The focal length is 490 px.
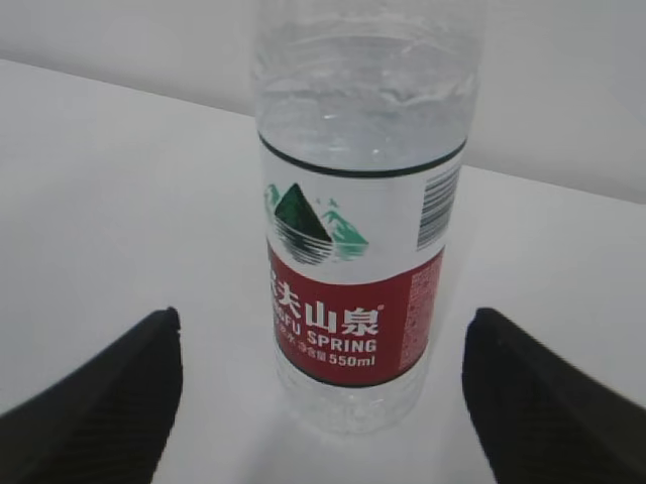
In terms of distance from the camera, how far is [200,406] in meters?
0.214

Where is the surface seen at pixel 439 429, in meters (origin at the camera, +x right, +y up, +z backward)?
(0.047, -0.085, -0.205)

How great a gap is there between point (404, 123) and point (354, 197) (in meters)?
0.023

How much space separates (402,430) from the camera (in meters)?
0.205

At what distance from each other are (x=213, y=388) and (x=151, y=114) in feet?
1.008

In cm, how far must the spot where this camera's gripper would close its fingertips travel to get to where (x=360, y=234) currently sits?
3.0

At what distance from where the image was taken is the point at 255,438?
202 mm

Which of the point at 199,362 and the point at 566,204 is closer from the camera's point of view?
the point at 199,362

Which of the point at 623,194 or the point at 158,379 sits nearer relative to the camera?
the point at 158,379

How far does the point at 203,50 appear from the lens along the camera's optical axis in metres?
0.459

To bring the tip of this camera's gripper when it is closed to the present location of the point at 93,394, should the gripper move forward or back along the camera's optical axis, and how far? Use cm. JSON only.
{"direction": "back", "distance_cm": 4.1}

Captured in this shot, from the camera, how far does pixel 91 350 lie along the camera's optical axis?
23.8 centimetres

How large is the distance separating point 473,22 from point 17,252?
12.86 inches

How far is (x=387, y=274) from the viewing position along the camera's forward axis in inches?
5.79

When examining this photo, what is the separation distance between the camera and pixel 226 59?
45.3 centimetres

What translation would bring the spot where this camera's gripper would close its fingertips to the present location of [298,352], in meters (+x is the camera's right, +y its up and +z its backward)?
(-0.008, -0.021, -0.057)

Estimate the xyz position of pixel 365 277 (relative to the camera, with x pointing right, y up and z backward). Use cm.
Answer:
(1.2, -1.6, -14.6)

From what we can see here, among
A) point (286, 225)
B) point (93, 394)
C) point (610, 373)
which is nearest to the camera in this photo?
point (93, 394)

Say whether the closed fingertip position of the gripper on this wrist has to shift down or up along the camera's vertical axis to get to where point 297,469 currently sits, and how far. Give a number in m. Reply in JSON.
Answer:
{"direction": "down", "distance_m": 0.069}

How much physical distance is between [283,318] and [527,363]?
101mm

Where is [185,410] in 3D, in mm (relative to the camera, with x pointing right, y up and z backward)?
(-60, -80, -212)

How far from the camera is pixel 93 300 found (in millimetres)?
264

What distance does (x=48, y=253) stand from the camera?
0.296 m

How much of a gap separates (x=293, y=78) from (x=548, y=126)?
285 millimetres

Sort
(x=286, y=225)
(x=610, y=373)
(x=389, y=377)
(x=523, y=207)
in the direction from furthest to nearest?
(x=523, y=207), (x=610, y=373), (x=389, y=377), (x=286, y=225)

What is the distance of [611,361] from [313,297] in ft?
0.530

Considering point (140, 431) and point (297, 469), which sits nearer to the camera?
point (140, 431)
